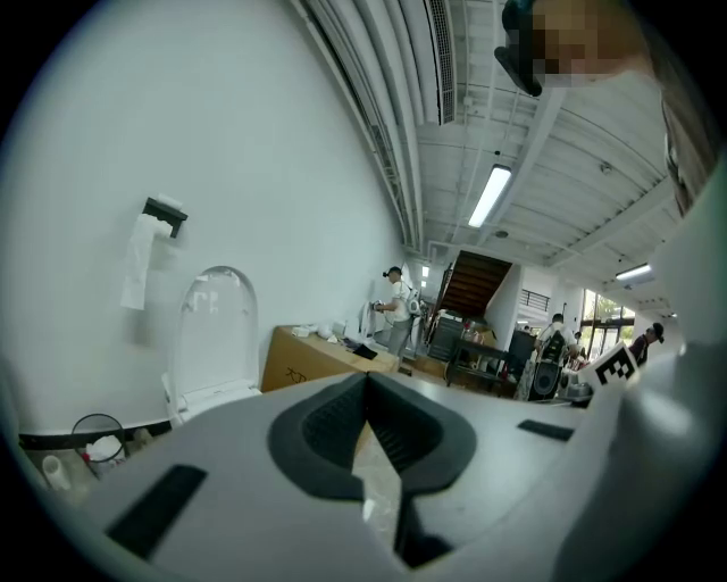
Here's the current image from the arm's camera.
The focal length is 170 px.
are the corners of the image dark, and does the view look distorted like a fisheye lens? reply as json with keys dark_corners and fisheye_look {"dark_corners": true, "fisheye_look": true}
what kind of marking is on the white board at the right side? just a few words black and white blocky square marker
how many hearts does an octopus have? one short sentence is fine an octopus has three hearts.
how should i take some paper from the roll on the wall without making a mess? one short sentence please hold the roll steady and tear the hanging end off gently so it doesn't unwind.
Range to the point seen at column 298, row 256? 1.15 m.
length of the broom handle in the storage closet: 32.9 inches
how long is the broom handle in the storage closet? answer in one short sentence the broom handle is 32.9 inches long.
